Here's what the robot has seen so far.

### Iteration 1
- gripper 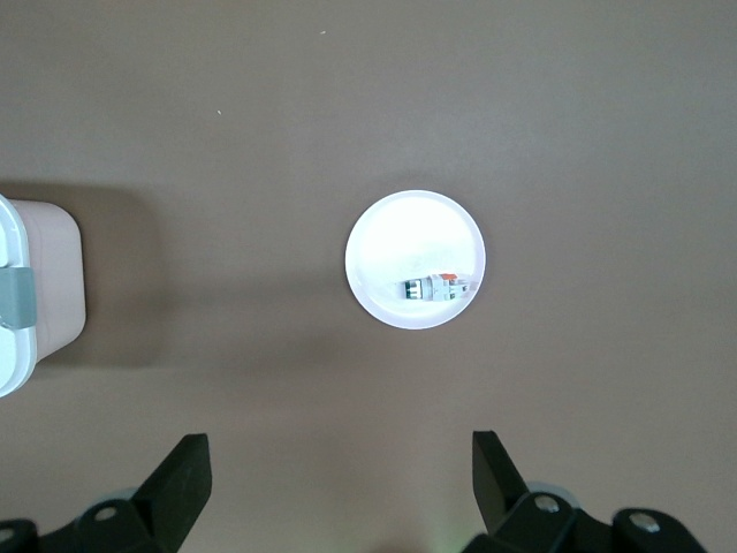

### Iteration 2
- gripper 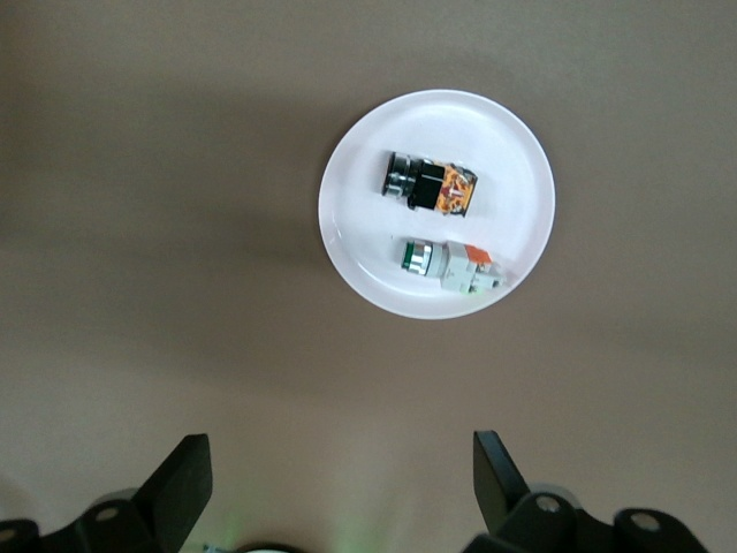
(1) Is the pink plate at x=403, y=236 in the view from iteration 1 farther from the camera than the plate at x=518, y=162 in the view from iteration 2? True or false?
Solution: true
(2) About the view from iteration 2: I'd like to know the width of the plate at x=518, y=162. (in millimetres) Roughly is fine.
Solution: approximately 186 millimeters
